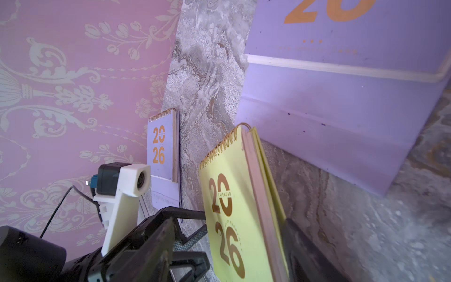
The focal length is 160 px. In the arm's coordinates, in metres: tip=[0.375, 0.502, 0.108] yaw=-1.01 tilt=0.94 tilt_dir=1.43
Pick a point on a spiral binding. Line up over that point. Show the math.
Spiral binding: pixel (227, 141)
Spot straight below the gripper: (292, 199)
Gap right in the picture ≈ -0.019 m
Gap up in the picture ≈ 0.051 m
Picture right, in the arm's axes = (cos(yaw), sin(yaw)) = (cos(-1.01), sin(-1.01)) = (0.532, -0.847)
Picture up, in the arm's axes = (-sin(yaw), cos(yaw)) = (0.847, 0.532)
Move = gap right * picture right + gap up * picture up = -0.019 * (0.532, -0.847) + 0.051 * (0.847, 0.532) = (0.033, 0.043) m
Target = tip + move = (0.375, 0.502) + (0.033, 0.043) = (0.408, 0.545) m
Distance to move = sqrt(0.033^2 + 0.043^2) = 0.054 m
Lined up to begin with (within 0.02 m)? 0.054 >= 0.02, so no
